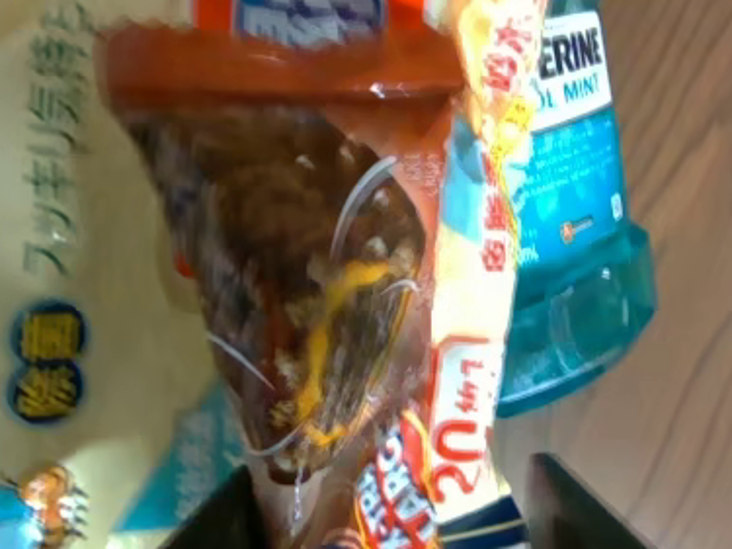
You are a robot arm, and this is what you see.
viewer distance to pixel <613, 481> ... 24.1 centimeters
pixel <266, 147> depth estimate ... 7.6 centimeters
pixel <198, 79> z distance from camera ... 7.7 centimeters
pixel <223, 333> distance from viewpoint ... 7.8 centimeters
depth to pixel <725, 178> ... 26.3 centimeters
